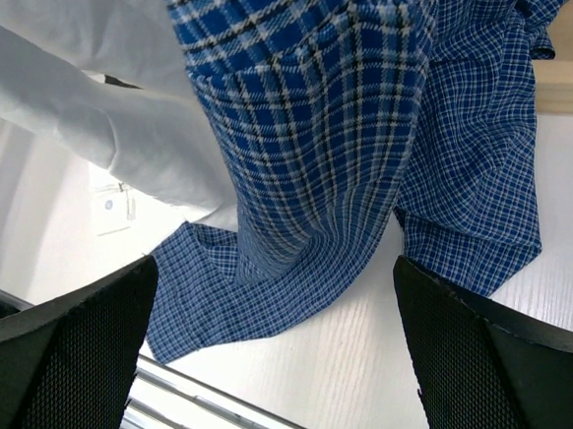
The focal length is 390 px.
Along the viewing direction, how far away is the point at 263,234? 13.6 centimetres
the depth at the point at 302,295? 31.0 centimetres
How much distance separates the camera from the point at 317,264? 29.0 centimetres
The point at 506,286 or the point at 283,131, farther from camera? the point at 506,286
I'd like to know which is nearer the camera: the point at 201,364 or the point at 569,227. the point at 569,227
